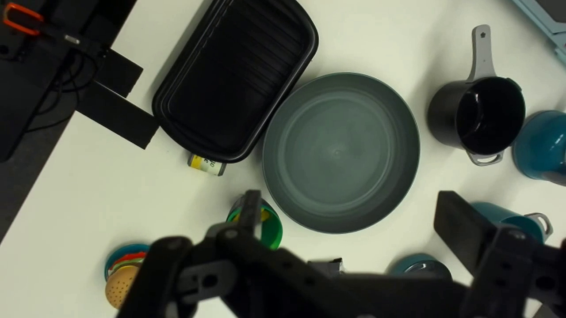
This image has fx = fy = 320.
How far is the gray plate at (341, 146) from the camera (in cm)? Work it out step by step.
Physical size ≈ 25.3 cm
Edges: (341, 73), (341, 232)
Size in the image = 232 − 73 = 159 px
Depth = focal length × physical size ÷ size in the image = 320 × 25.3 ÷ 159 = 50.9 cm
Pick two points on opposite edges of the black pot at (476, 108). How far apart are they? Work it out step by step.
Physical size ≈ 11.4 cm
Edges: (458, 81), (524, 120)
Size in the image = √((524 − 458)² + (120 − 81)²) = 77 px
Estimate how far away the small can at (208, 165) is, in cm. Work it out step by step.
Physical size ≈ 5.4 cm
Edges: (188, 159), (224, 170)
Size in the image = √((224 − 188)² + (170 − 159)²) = 38 px
Depth = focal length × physical size ÷ size in the image = 320 × 5.4 ÷ 38 = 45.5 cm
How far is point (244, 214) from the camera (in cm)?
13.0
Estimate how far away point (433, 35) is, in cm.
52.5
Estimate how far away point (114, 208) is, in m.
0.490
